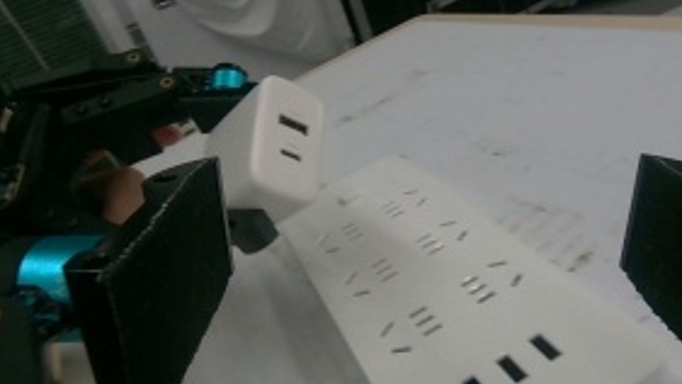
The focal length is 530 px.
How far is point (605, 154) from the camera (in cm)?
31.7
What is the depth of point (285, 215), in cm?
19.1
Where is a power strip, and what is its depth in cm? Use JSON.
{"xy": [513, 370], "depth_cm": 17.7}
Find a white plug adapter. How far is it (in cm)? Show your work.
Pixel: (265, 139)
Endpoints: (264, 78), (264, 210)
Size in the image = 210 − 78 = 132 px
Physical size ≈ 4.7 cm
Distance = focal length × physical size ÷ size in the image = 530 × 4.7 ÷ 132 = 18.9 cm
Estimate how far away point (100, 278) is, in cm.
6.6
